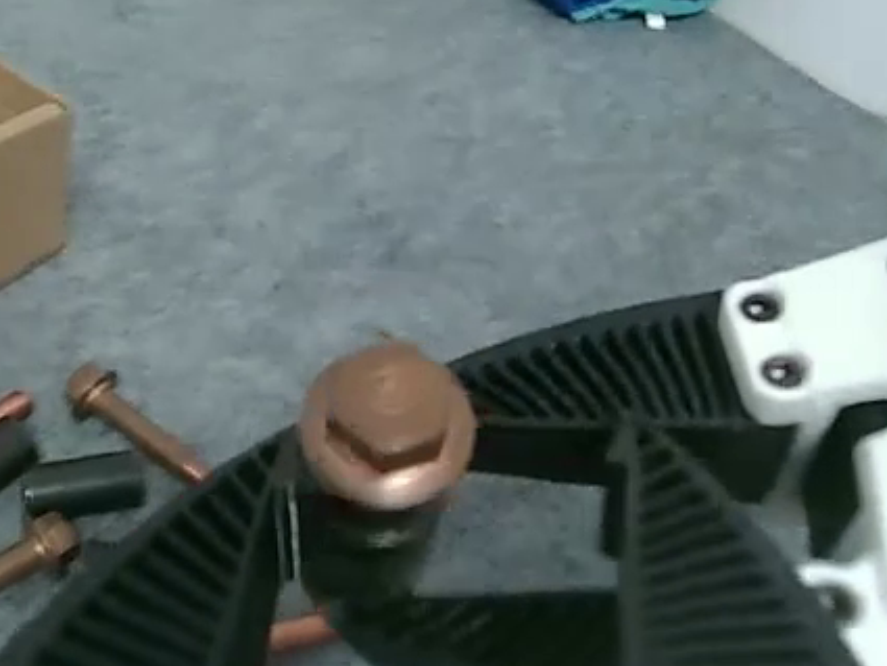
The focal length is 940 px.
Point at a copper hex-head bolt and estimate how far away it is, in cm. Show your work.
Pixel: (387, 429)
Edges: (305, 456), (469, 401)
Span in the image = √((469 - 305)² + (456 - 401)²) = 173 px
Actual span ≈ 2.2 cm
Depth = focal length × actual span / span in the image = 940 × 2.2 / 173 = 12.0 cm
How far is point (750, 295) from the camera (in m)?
0.135
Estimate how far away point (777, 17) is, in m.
0.688
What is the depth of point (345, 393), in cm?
11.8
